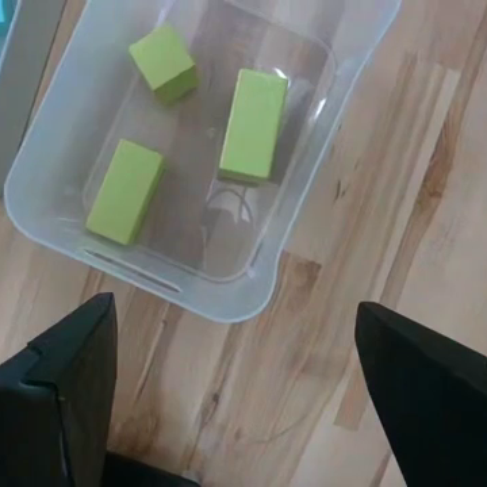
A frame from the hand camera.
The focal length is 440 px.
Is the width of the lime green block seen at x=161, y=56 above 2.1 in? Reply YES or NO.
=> NO
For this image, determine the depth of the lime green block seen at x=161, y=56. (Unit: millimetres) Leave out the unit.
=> 257
